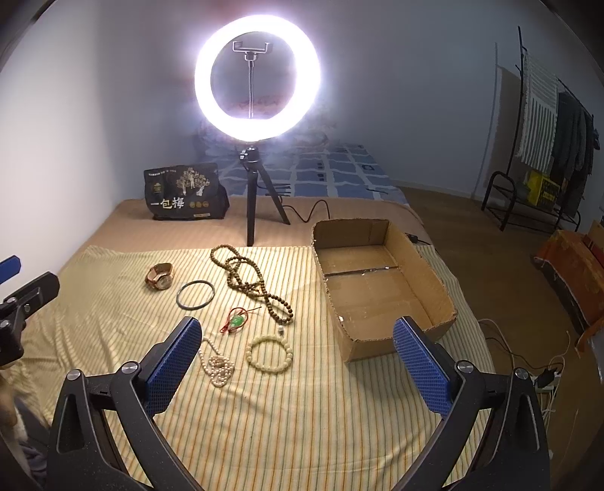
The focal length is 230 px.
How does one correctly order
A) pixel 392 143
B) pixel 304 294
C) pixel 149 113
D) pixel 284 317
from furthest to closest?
1. pixel 392 143
2. pixel 149 113
3. pixel 304 294
4. pixel 284 317

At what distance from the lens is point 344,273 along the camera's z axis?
1.341ft

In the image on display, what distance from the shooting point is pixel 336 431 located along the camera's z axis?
0.203 m

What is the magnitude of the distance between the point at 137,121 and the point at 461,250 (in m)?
1.644

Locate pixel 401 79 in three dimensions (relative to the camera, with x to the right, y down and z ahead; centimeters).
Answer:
(74.9, -122.2, 119.8)

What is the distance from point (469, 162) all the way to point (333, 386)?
82.13 inches

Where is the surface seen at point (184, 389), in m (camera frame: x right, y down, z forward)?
(-0.144, 0.178, 0.235)

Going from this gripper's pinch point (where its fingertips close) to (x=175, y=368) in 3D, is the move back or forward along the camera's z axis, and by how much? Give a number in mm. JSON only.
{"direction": "back", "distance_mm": 58}

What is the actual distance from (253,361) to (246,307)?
0.099m

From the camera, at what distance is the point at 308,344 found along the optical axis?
11.89 inches

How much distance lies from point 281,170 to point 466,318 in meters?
0.860

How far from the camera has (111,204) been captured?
1.995ft

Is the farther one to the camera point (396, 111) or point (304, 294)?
point (396, 111)

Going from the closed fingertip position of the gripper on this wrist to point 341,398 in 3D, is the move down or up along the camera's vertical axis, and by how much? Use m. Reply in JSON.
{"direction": "down", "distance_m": 0.141}

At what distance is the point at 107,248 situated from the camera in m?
0.466

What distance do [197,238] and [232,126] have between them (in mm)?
266

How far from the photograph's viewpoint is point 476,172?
1.503m

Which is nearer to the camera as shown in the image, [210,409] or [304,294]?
[210,409]

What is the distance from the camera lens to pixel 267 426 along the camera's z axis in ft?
0.682

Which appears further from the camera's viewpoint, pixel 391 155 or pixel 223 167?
pixel 391 155

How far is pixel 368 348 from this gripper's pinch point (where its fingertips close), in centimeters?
16.5

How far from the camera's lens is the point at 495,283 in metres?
0.826

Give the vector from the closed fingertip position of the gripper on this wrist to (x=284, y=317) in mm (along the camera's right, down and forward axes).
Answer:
(-19, 62, 209)

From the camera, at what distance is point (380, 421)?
0.681ft

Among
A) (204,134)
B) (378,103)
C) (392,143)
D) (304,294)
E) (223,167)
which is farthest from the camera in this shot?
(392,143)

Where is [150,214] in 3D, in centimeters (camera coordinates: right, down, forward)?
(-45.1, -11.2, 60.8)

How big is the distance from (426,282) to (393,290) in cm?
6.1
